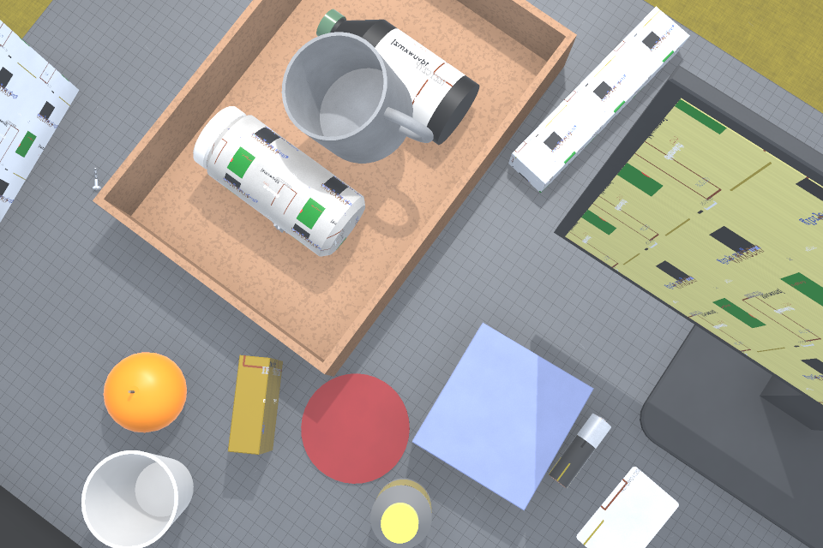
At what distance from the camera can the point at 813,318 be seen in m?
0.50

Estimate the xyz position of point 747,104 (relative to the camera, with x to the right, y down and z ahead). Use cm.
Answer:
(33.0, -16.7, 84.9)

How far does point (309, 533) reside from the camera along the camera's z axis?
31.41 inches

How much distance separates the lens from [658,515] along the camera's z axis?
79.3 cm

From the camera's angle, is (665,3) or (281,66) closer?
(281,66)

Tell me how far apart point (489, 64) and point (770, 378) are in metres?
0.40

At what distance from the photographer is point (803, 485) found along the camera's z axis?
78.6 centimetres

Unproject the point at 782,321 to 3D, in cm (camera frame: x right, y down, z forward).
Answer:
(23.3, 3.0, 54.2)

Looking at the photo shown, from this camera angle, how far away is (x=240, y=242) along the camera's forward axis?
32.89 inches

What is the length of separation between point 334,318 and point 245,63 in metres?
0.27

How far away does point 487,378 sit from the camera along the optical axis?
75.7 centimetres

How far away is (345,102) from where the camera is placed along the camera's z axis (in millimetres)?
792

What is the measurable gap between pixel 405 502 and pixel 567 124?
0.38 meters

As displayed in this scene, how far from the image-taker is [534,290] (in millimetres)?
826

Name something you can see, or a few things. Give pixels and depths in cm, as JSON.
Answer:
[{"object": "box", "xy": [502, 415], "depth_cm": 75.2}, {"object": "coaster", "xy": [355, 428], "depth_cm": 80.7}]

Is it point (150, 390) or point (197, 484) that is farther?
point (197, 484)

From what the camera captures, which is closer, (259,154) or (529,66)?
(259,154)

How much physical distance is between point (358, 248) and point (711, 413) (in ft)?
1.19
